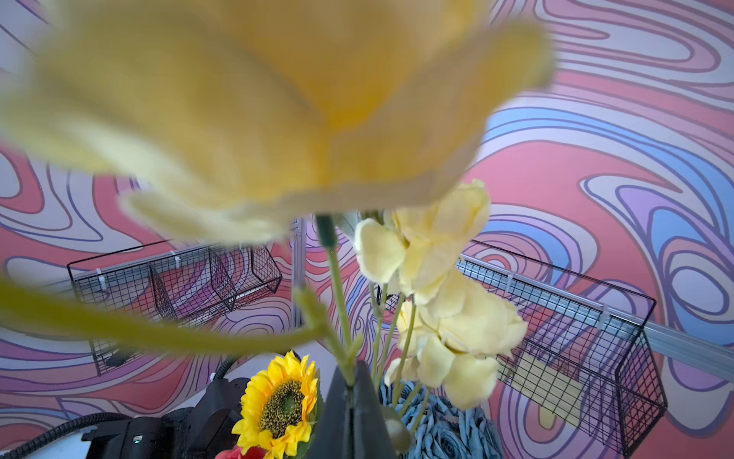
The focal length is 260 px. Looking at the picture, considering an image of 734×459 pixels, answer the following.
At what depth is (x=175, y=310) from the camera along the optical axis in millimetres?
632

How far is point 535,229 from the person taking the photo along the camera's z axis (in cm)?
47.7

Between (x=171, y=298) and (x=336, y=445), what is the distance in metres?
0.72

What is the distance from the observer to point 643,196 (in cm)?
38.6

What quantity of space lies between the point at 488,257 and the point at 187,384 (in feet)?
2.80

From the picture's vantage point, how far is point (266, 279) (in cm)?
80.4

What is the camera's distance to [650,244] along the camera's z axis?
1.276 feet

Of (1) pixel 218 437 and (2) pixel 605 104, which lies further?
(2) pixel 605 104

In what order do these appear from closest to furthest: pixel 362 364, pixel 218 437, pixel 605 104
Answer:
pixel 362 364
pixel 218 437
pixel 605 104

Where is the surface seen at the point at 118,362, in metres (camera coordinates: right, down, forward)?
(-0.543, 0.285, 0.586)

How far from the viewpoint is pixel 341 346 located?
72mm

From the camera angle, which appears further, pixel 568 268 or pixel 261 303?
pixel 261 303

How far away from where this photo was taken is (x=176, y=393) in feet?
2.32

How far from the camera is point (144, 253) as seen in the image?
559 millimetres

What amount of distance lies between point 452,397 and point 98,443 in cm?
35.7

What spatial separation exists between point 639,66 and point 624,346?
1.304 feet

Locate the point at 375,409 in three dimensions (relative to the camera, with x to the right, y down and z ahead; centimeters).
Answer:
(0.5, 4.6, 7.0)

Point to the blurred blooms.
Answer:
(456, 318)
